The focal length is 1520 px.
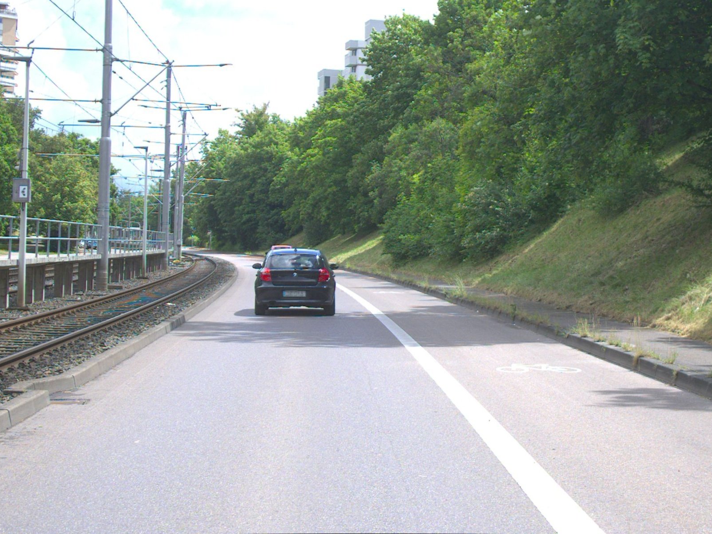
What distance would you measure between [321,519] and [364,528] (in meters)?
0.38

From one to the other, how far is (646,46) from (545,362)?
8.96 metres

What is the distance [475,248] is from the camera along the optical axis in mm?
59466

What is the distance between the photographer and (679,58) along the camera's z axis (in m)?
29.0

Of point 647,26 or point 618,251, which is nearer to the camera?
point 647,26

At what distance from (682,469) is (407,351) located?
11678 millimetres

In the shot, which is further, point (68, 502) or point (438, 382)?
point (438, 382)

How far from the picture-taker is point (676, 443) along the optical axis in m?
11.8

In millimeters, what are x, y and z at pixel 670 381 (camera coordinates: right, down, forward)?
(3550, 1276, 17183)

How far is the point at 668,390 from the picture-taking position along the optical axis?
16149mm

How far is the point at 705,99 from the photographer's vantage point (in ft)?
103

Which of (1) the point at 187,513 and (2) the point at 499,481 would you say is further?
(2) the point at 499,481

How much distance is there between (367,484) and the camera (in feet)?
32.3

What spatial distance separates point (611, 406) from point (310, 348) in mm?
8182

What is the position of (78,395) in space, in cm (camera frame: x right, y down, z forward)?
(-276, 127, 1520)

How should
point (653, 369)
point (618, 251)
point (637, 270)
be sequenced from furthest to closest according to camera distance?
point (618, 251) → point (637, 270) → point (653, 369)

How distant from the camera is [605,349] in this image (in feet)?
70.0

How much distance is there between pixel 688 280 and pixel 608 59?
457cm

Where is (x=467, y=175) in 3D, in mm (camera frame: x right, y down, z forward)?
(4685, -3806, 64074)

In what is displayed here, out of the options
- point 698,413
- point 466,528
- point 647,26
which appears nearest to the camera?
point 466,528

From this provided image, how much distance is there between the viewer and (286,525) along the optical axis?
27.6 feet

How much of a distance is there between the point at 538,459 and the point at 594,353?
10.9 metres

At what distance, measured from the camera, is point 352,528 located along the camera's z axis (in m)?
8.35
